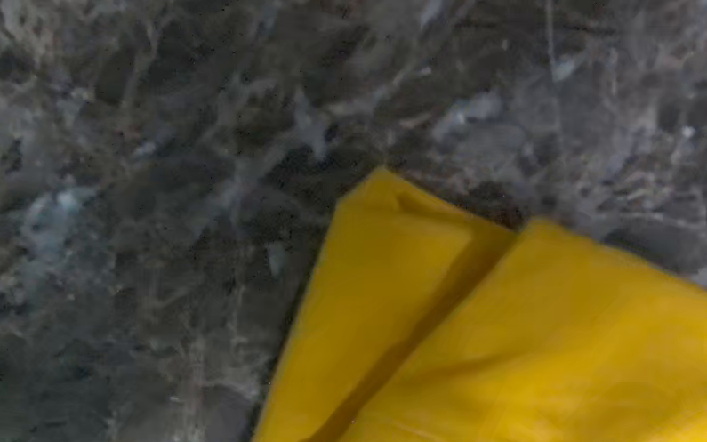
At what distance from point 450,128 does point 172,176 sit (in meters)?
0.059

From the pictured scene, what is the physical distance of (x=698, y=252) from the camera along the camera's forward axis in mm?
128

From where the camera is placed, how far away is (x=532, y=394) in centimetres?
11.9

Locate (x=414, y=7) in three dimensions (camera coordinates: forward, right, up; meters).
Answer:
(0.126, 0.013, 0.038)

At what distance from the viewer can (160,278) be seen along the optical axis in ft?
0.434

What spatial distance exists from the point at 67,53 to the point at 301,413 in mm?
82

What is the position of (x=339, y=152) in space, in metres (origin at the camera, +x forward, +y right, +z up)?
(0.129, -0.003, 0.012)

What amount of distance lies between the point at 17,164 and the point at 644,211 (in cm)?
13.2

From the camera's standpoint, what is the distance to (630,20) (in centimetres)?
12.5

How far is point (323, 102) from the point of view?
0.128 meters

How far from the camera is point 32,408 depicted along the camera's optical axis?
5.34 inches

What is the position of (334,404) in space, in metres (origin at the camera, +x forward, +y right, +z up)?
(0.124, -0.004, -0.037)

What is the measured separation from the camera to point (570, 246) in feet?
0.395

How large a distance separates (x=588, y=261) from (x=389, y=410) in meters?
0.050

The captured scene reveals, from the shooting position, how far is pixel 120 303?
13.3cm

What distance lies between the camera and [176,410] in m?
0.135

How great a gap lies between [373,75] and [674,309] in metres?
0.075

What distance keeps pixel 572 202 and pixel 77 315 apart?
0.110 m
